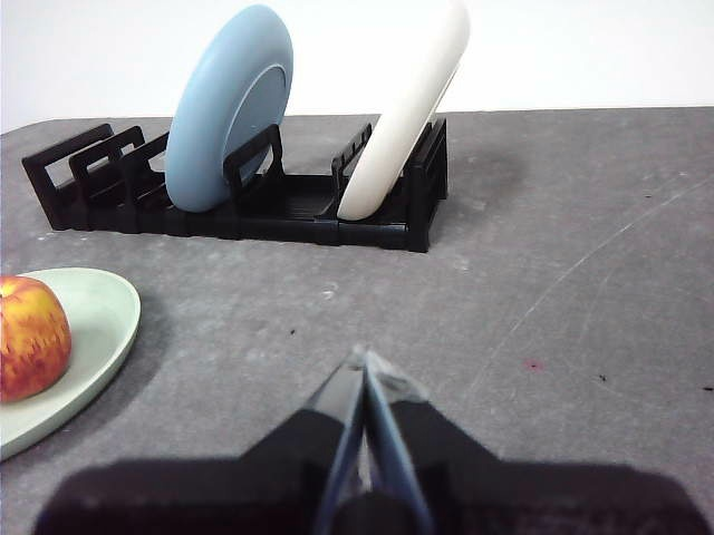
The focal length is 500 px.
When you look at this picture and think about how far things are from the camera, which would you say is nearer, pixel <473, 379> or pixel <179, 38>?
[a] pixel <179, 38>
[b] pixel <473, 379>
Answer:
[b] pixel <473, 379>
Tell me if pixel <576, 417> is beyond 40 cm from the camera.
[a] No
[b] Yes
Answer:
[a] No
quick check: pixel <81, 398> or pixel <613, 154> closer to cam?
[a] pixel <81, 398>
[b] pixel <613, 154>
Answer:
[a] pixel <81, 398>
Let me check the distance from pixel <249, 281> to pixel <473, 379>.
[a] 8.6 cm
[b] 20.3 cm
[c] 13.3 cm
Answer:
[b] 20.3 cm
